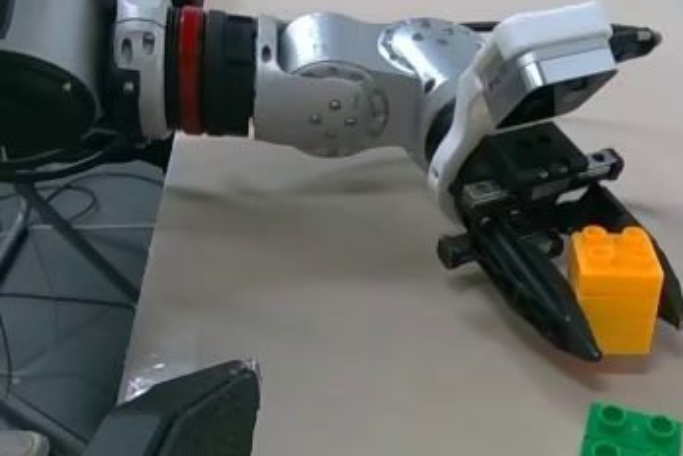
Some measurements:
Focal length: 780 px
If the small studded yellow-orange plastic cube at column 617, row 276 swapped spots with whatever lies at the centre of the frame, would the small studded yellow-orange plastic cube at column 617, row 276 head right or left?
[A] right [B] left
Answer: [B]
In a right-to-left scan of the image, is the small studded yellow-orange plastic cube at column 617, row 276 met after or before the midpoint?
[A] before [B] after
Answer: [A]
